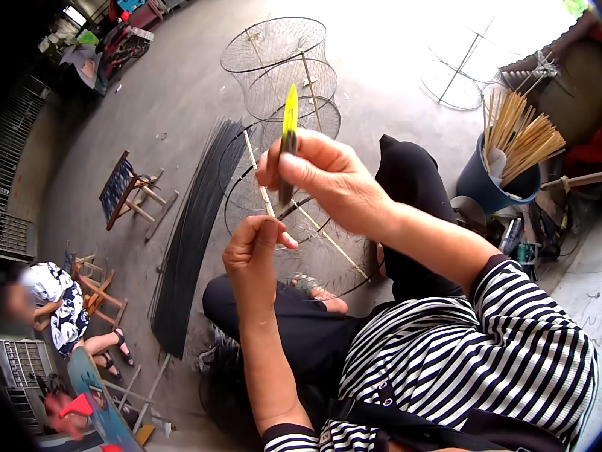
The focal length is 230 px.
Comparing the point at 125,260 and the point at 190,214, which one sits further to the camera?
the point at 125,260

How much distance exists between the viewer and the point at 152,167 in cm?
114.9

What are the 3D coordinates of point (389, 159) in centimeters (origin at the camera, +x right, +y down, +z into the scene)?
(15.6, -11.9, 37.9)

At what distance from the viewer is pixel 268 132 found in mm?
919

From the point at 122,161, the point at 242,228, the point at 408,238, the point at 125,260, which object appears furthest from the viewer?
the point at 125,260

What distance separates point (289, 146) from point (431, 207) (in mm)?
287

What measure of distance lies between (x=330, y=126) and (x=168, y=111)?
45.22 inches

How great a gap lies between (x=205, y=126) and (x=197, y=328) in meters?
0.991

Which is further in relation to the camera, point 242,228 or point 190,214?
point 190,214

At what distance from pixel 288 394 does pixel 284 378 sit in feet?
0.113

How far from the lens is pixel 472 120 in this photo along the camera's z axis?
2.428ft

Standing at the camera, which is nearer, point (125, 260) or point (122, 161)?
point (122, 161)

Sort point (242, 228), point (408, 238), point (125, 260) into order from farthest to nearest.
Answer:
point (125, 260), point (242, 228), point (408, 238)

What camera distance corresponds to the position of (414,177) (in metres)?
0.354

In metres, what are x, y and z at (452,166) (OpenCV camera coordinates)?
(0.571, -0.226, 0.720)

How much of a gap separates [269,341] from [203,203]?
2.638 feet

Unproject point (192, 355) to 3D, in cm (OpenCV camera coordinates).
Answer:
(-48.3, 56.1, 81.8)

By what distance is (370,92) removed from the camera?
87.0 cm

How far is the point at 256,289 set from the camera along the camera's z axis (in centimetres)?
24.2

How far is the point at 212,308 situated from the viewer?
1.345 ft

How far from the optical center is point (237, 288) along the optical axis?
0.246 m

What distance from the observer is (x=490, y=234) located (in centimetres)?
51.9

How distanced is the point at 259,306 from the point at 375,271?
0.559m
